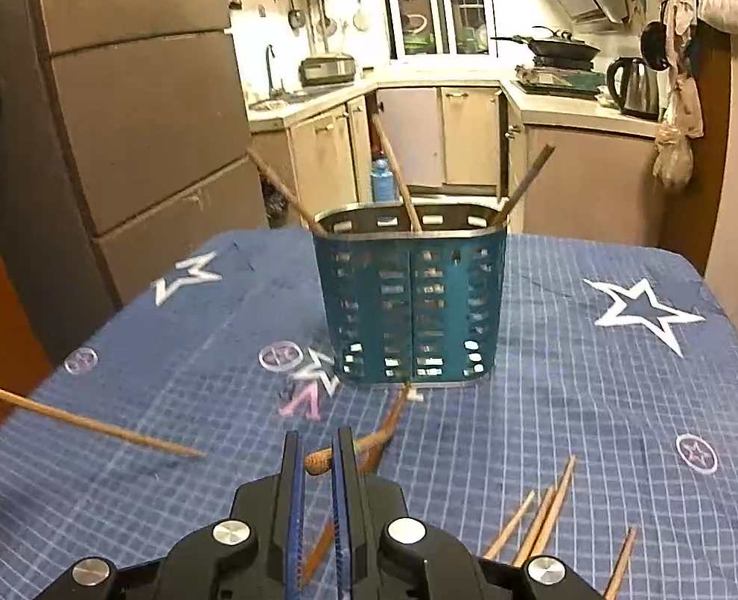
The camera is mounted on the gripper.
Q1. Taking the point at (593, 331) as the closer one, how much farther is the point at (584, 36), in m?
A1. 1.57 m

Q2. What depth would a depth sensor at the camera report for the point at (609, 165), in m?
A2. 1.28 m

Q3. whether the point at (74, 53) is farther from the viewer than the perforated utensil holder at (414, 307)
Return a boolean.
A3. True

